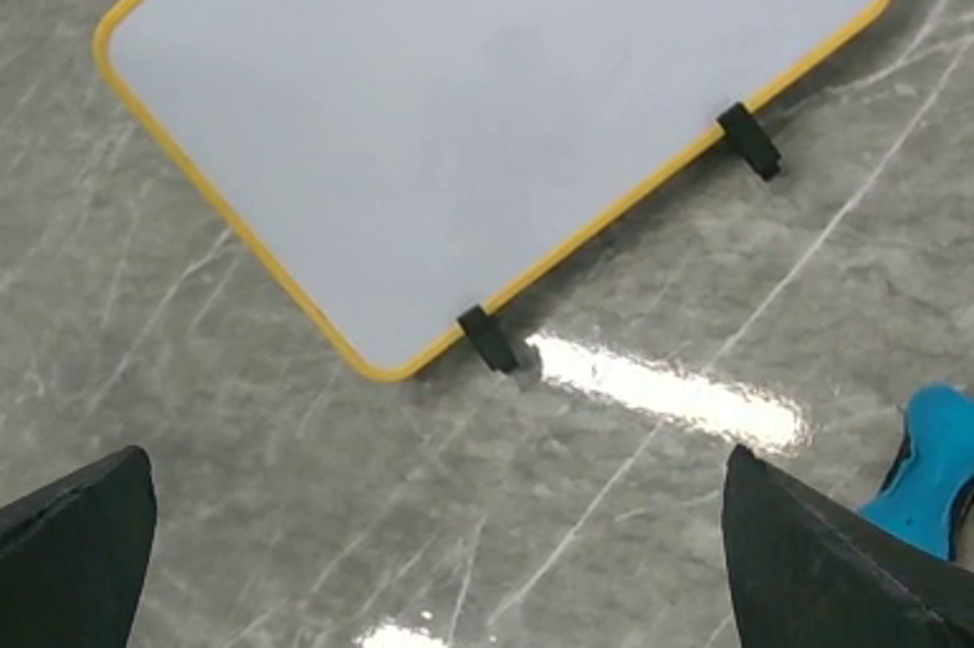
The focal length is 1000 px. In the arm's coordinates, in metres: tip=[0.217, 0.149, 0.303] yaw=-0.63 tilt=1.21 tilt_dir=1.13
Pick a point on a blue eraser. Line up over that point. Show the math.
Blue eraser: at (957, 434)
Going straight down, the gripper lands at: (792, 587)
Offset right in the picture ≈ 0.068 m
Offset up in the picture ≈ 0.052 m
Picture right, in the arm's axes = (cos(yaw), sin(yaw)) = (cos(-0.63), sin(-0.63)) = (0.808, -0.589)
Picture up, in the arm's axes = (-sin(yaw), cos(yaw)) = (0.589, 0.808)
Move = offset right × picture right + offset up × picture up = 0.068 × (0.808, -0.589) + 0.052 × (0.589, 0.808) = (0.086, 0.002) m
Goal = tip + move = (0.217, 0.149) + (0.086, 0.002) = (0.303, 0.151) m
Length of the move = √(0.086² + 0.002²) = 0.086 m
Lined up before the move (within 0.02 m)? 0.086 ≥ 0.02, so no
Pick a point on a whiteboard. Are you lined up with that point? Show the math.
Whiteboard: at (484, 3)
Going straight down, the gripper lands at: (792, 587)
Offset right in the picture ≈ -0.089 m
Offset up in the picture ≈ 0.239 m
Picture right, in the arm's axes = (cos(yaw), sin(yaw)) = (cos(-0.63), sin(-0.63)) = (0.808, -0.589)
Picture up, in the arm's axes = (-sin(yaw), cos(yaw)) = (0.589, 0.808)
Move = offset right × picture right + offset up × picture up = -0.089 × (0.808, -0.589) + 0.239 × (0.589, 0.808) = (0.069, 0.246) m
Goal = tip + move = (0.217, 0.149) + (0.069, 0.246) = (0.286, 0.395) m
Length of the move = √(0.069² + 0.246²) = 0.255 m
Lined up (within 0.02 m)? 0.255 ≥ 0.02, so no
